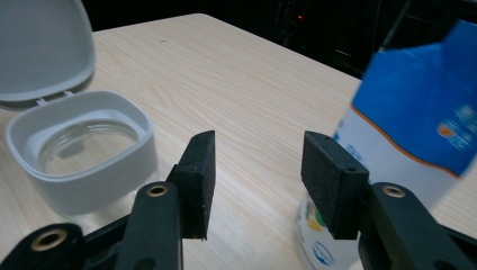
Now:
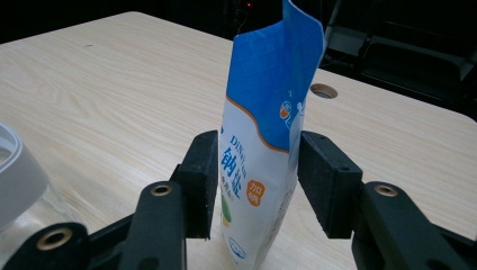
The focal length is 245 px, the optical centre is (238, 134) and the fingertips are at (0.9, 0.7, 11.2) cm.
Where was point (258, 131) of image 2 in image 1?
[392, 145]
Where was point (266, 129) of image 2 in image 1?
[413, 144]
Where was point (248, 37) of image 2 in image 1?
[393, 55]
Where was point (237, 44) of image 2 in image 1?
[379, 61]
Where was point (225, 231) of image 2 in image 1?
[310, 235]
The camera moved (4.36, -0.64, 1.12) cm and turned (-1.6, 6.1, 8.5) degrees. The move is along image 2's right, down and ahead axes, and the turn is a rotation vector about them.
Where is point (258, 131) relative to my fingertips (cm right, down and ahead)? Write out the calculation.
In image 1: (392, 145)
Lens distortion: small
Corrected for the turn = (392, 145) rotated by (1.6, -6.1, -8.5) degrees = (357, 118)
Disparity in x = 357 - 258 = 99 px
Pixels from centre = 357 - 238 = 119 px
Depth = (focal length * move right - pixels from centre * move ahead) / disparity = (245 * 4.36 - 119 * 1.12) / 99 = (1068.2 - 133.28) / 99 = 934.92 / 99 = 9.4 cm
Right of the camera = (x - centre x) * depth / focal length = (258 - 238) * 9.4 / 245 = 0.8 cm
Down from the camera = (y - centre y) * depth / focal length = (131 - 134) * 9.4 / 245 = -0.1 cm
From the fingertips = (right, down, depth) - fingertips = (0.8, -0.1, 9.4) - (0.9, 0.7, 11.2) = (-0.1, -0.8, -1.8) cm
Between the fingers? maybe
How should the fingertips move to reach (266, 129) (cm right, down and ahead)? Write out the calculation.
In image 1: (413, 144)
Lens distortion: small
Corrected for the turn = (413, 144) rotated by (1.6, -6.1, -8.5) degrees = (376, 114)
Disparity in x = 376 - 266 = 110 px
Pixels from centre = 376 - 238 = 138 px
Depth = (focal length * move right - pixels from centre * move ahead) / disparity = (245 * 4.36 - 138 * 1.12) / 110 = (1068.2 - 154.56) / 110 = 913.64 / 110 = 8.3 cm
Right of the camera = (x - centre x) * depth / focal length = (266 - 238) * 8.3 / 245 = 0.9 cm
Down from the camera = (y - centre y) * depth / focal length = (129 - 134) * 8.3 / 245 = -0.2 cm
From the fingertips = (right, down, depth) - fingertips = (0.9, -0.2, 8.3) - (0.9, 0.7, 11.2) = (0.0, -0.9, -2.9) cm
Between the fingers? maybe
